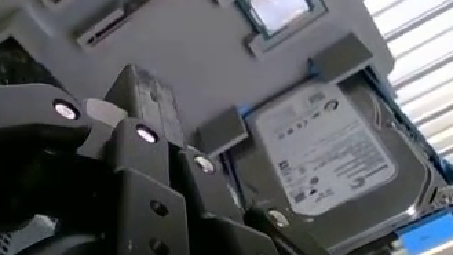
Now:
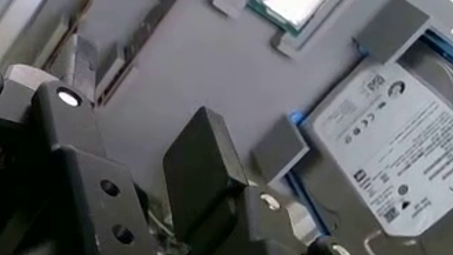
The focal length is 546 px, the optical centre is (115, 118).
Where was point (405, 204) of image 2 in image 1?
[313, 191]
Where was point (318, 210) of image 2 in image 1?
[242, 185]
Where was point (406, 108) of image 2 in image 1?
[334, 121]
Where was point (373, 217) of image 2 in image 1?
[286, 197]
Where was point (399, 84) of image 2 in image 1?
[334, 102]
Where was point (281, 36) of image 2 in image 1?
[254, 36]
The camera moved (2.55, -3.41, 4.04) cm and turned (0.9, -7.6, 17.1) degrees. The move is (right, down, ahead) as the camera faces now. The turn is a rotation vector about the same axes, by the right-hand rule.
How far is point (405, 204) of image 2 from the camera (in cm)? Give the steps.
Match in image 1: (313, 191)
Lens distortion: small
Without the rotation = (313, 191) rotated by (-0.9, 7.6, -17.1) degrees = (414, 128)
Parallax in y = 128 − 204 = -76 px
Pixels from centre = 128 − 118 = 10 px
Depth = (focal length × move down − pixels from centre × move ahead) ÷ parallax = (546 × (-3.41) − 10 × 4.04) ÷ (-76) = (-1861.86 − 40.4) ÷ (-76) = -1902.26 ÷ (-76) = 25.0 cm
